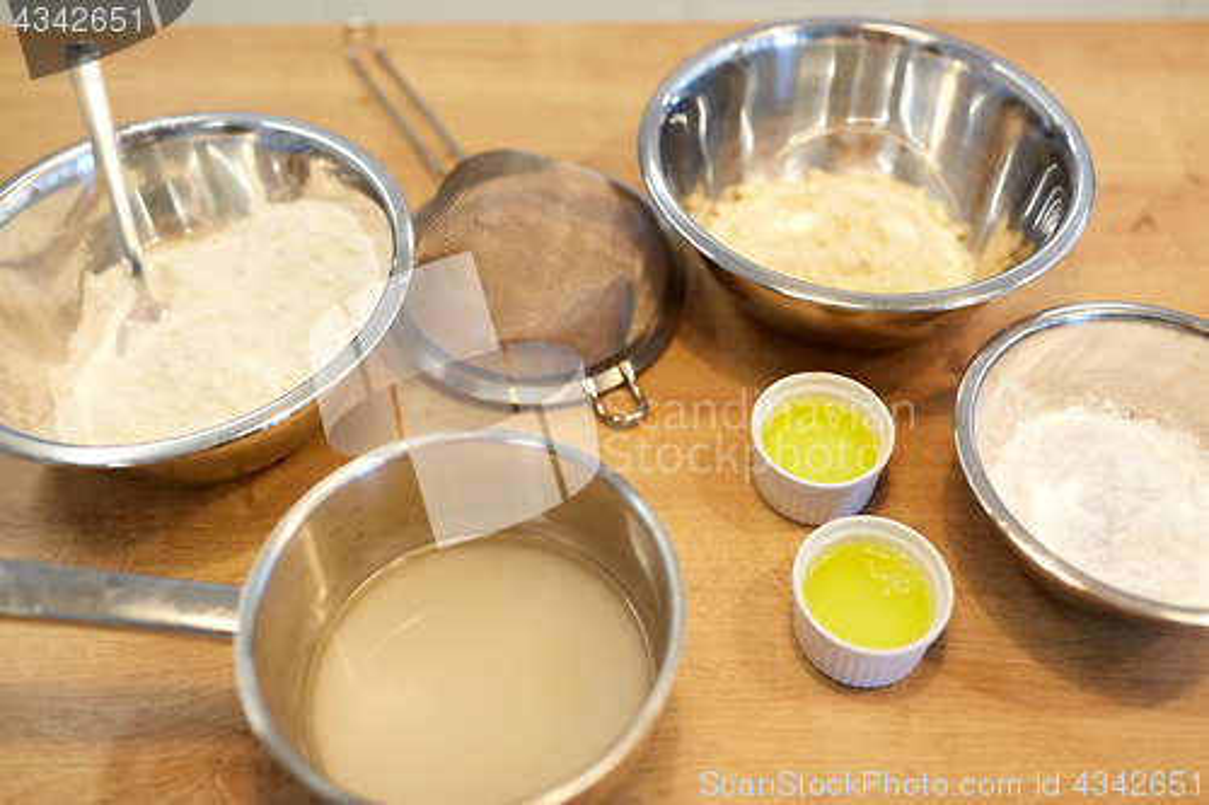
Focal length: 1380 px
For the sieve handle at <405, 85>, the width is 21 mm.
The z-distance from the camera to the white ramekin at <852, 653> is 510 mm.
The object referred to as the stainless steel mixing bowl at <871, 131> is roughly 225 mm long.
